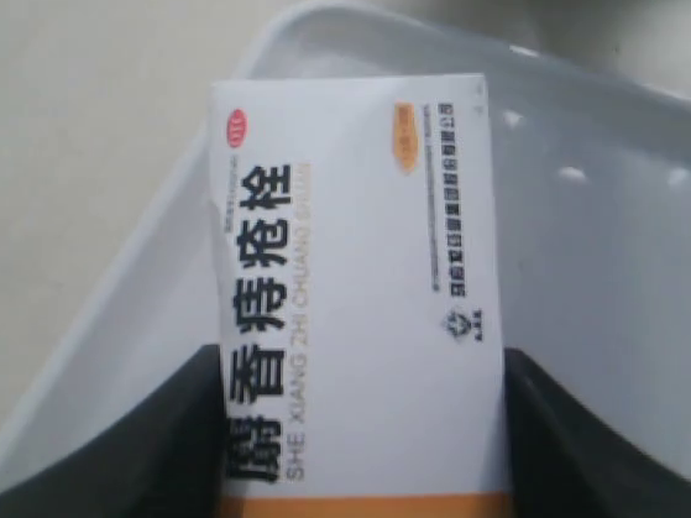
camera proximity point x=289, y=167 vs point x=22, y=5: point x=289, y=167
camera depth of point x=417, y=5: 23.8 cm
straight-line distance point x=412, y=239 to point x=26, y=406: 14.7 cm
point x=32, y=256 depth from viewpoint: 21.4 cm
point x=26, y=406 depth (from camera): 19.1 cm
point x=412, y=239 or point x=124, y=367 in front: point x=412, y=239
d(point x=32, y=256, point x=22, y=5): 12.1 cm
